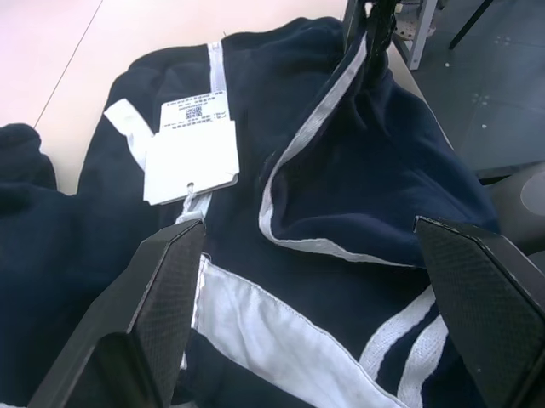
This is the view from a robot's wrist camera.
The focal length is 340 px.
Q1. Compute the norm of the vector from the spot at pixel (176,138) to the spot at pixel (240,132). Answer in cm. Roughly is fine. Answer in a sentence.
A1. The segment joining the spot at pixel (176,138) and the spot at pixel (240,132) has a length of 5 cm.

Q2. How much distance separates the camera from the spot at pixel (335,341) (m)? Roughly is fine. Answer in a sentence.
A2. Along the camera's viewing axis, the spot at pixel (335,341) is 0.16 m out.

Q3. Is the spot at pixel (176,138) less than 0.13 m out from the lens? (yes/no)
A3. No

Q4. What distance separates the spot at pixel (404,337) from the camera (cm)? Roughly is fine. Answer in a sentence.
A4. In camera coordinates, the spot at pixel (404,337) has a depth of 16 cm.

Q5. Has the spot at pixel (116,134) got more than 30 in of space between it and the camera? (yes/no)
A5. No

